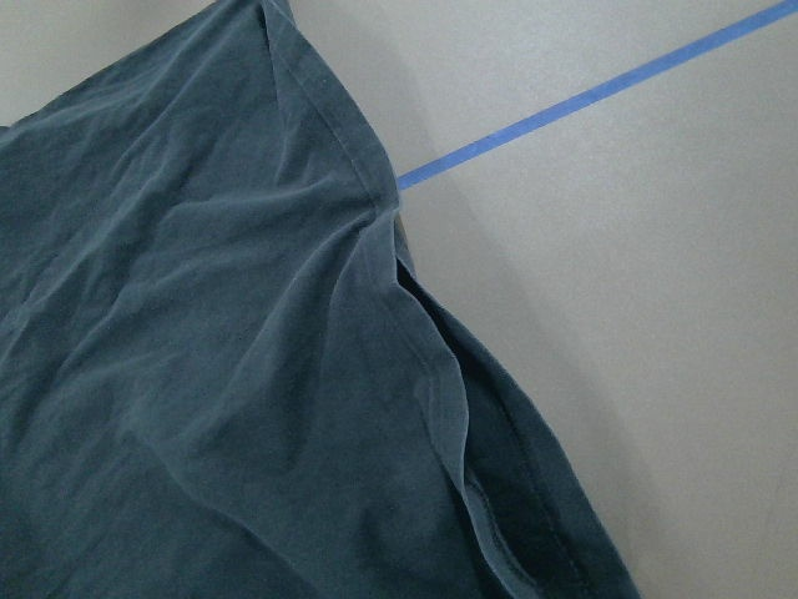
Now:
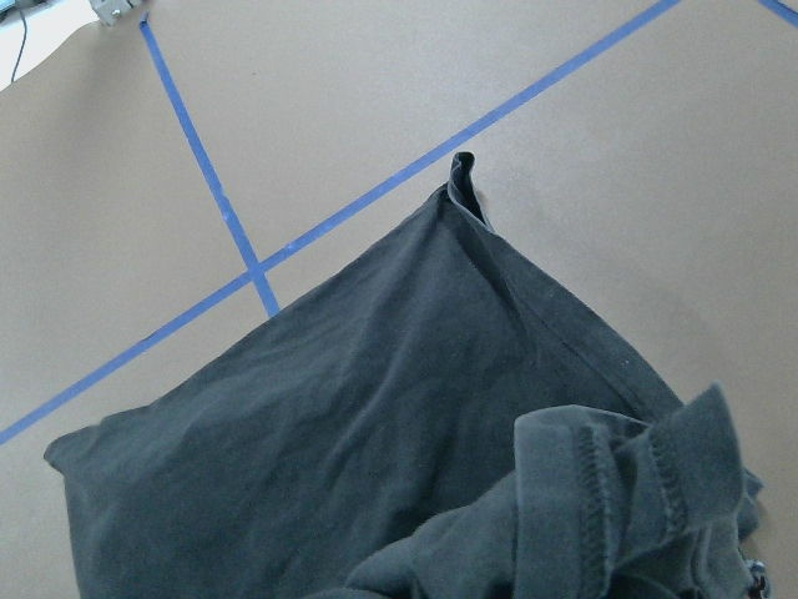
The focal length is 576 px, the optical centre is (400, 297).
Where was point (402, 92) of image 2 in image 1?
[515, 31]
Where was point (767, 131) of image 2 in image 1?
out of view
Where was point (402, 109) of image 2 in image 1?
[513, 51]
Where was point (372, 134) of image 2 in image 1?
[472, 77]
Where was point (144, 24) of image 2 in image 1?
out of view
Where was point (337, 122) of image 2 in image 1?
[431, 57]
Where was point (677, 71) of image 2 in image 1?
out of view
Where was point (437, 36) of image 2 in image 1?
out of view
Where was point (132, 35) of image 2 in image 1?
out of view
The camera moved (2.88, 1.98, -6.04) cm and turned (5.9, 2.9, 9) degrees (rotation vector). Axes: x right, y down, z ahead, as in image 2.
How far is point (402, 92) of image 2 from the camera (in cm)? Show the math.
Same point in image 1: (515, 31)
Lens distortion: small
Without the rotation = (515, 31) rotated by (-5.9, -2.9, -9) degrees = (445, 90)
Disparity in x = 445 − 402 = 43 px
Pixels from centre = 445 − 400 = 45 px
Depth = (focal length × move right − pixels from centre × move ahead) ÷ disparity = (576 × 2.88 − 45 × (-6.04)) ÷ 43 = (1658.88 − (-271.8)) ÷ 43 = 1930.68 ÷ 43 = 44.9 cm
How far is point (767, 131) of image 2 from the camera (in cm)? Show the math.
Same point in image 1: out of view, so can't triangulate
Depth by eye ≈ 34.7 cm
